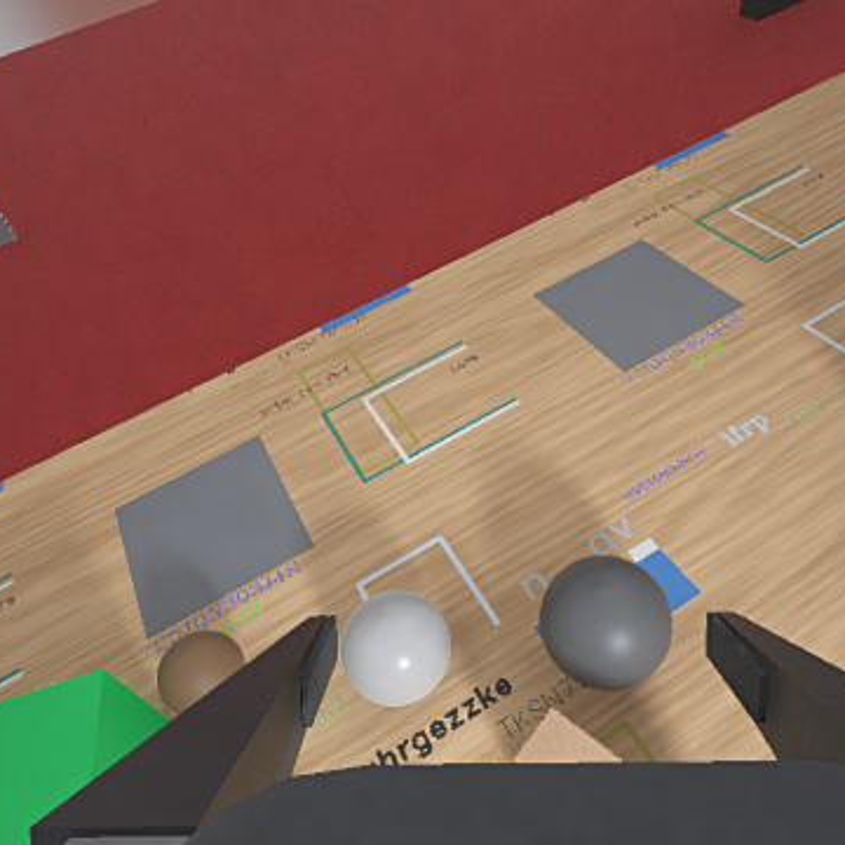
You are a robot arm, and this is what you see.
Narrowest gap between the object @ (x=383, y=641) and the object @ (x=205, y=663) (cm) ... 5.0 cm
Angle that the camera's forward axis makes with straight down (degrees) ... 45°
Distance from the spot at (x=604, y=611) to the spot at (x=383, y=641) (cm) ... 9.2 cm
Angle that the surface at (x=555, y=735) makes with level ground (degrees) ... 0°
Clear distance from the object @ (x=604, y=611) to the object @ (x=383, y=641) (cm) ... 4.1 cm
